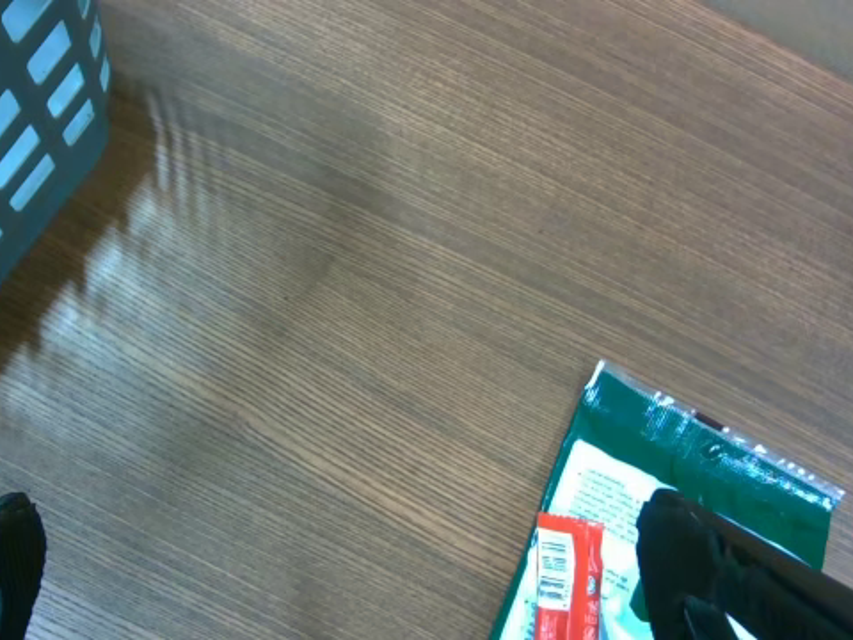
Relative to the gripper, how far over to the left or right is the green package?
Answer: 15.4 cm right.
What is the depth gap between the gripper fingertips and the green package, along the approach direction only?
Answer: 16.5 cm.
